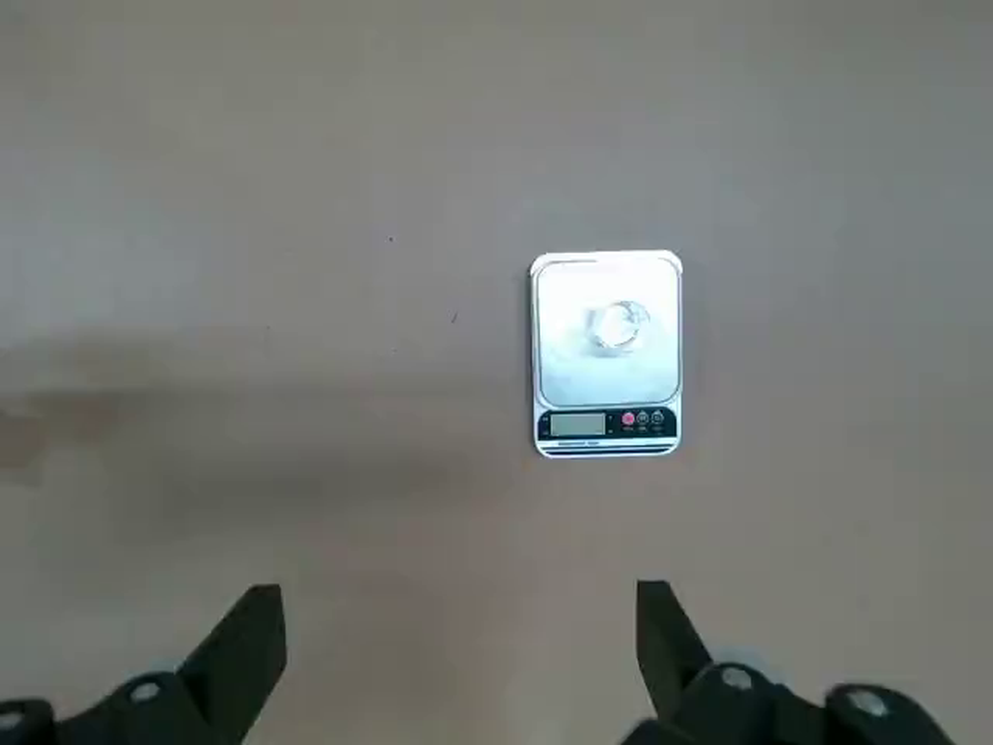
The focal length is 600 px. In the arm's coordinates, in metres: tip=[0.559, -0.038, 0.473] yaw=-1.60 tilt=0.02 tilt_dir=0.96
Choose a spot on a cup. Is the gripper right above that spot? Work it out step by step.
Cup: at (616, 325)
Spot straight below the gripper: (498, 380)
Offset right in the picture ≈ 0.114 m
Offset up in the picture ≈ 0.056 m
Picture right, in the arm's axes = (cos(yaw), sin(yaw)) = (cos(-1.60), sin(-1.60)) = (-0.029, -1.000)
Picture up, in the arm's axes = (-sin(yaw), cos(yaw)) = (1.000, -0.029)
Move = offset right · picture right + offset up · picture up = 0.114 · (-0.029, -1.000) + 0.056 · (1.000, -0.029) = (0.053, -0.116) m
New position = tip + move = (0.559, -0.038) + (0.053, -0.116) = (0.612, -0.154) m
Length of the move = √(0.053² + (-0.116)²) = 0.128 m
Lined up (within 0.02 m)? 0.128 ≥ 0.02, so no
